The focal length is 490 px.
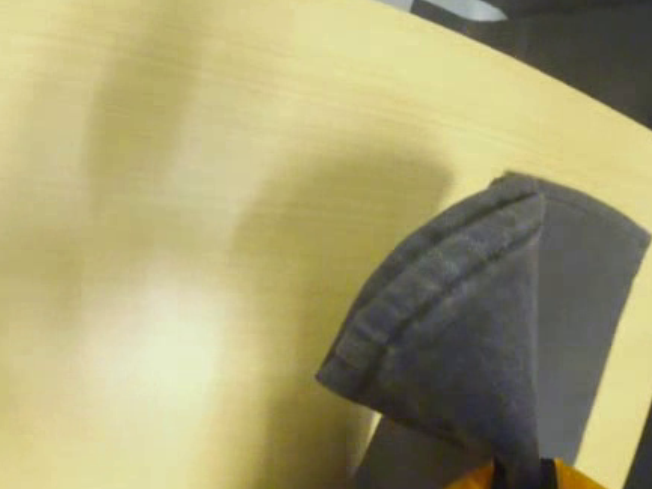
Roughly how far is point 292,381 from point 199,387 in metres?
0.08

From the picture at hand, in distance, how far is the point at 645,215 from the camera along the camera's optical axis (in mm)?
503

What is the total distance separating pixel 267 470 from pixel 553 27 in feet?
4.81

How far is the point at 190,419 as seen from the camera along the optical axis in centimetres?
34.4

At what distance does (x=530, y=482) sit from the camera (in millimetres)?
113

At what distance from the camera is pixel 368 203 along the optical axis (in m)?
0.37

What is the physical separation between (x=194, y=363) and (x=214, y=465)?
10.1cm

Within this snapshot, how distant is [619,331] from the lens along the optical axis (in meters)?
0.51

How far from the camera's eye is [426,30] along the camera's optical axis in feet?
1.20

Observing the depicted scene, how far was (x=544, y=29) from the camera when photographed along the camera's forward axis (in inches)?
48.94

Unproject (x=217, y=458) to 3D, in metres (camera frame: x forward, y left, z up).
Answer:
(0.353, 0.103, -0.188)

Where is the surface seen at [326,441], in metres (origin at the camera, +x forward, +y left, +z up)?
(0.384, 0.012, -0.187)

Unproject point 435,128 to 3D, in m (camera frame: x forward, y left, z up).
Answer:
(0.382, -0.087, 0.110)

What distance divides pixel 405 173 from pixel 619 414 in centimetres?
50.2

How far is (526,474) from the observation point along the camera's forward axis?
0.12 m

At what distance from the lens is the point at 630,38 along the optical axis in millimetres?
971
